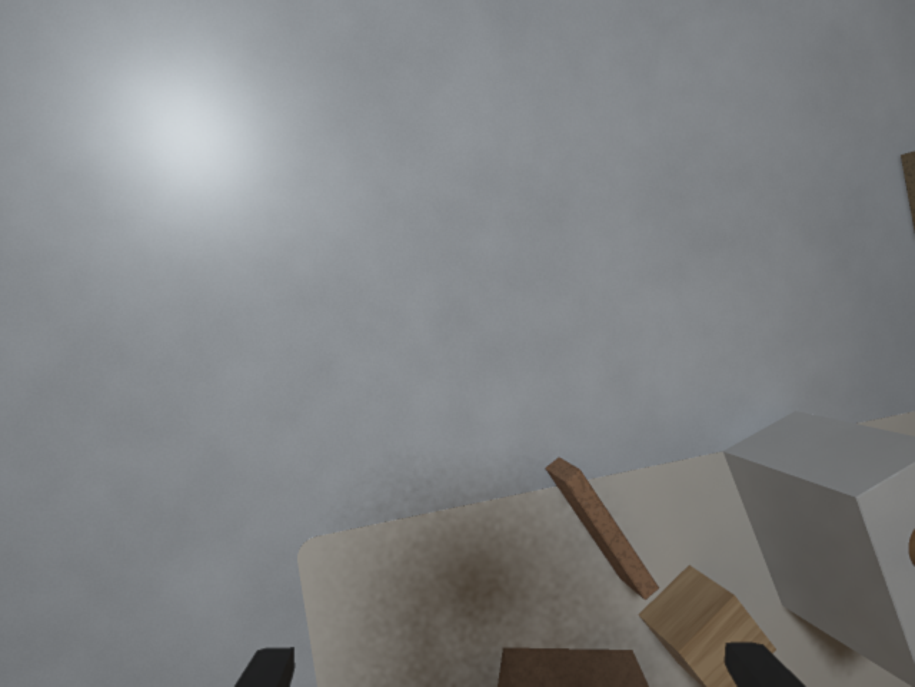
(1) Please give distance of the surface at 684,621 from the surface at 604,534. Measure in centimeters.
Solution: 5.7
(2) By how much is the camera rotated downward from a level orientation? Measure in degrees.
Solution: 76
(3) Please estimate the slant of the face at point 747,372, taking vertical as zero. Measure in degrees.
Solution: 90
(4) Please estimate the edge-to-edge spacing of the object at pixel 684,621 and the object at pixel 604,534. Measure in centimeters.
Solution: 2.0
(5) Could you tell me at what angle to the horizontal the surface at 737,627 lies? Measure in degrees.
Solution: 0
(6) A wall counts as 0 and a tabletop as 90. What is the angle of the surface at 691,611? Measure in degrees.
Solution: 0
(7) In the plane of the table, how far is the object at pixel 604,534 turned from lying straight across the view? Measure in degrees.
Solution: 55
